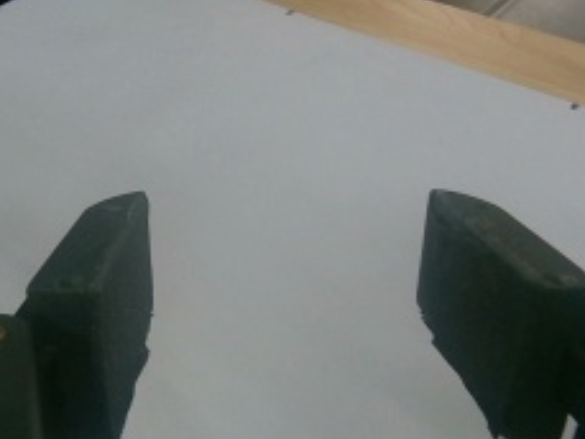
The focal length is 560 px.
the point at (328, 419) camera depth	207 millimeters
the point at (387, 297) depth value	243 millimeters
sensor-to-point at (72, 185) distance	293 millimeters
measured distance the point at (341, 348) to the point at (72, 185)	169 millimeters
